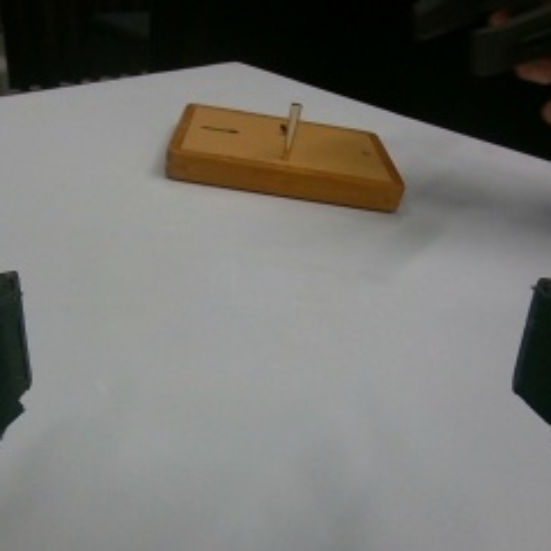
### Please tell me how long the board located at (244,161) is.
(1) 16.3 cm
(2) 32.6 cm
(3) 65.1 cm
(1)

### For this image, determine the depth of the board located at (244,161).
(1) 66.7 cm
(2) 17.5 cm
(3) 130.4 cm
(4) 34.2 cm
(4)

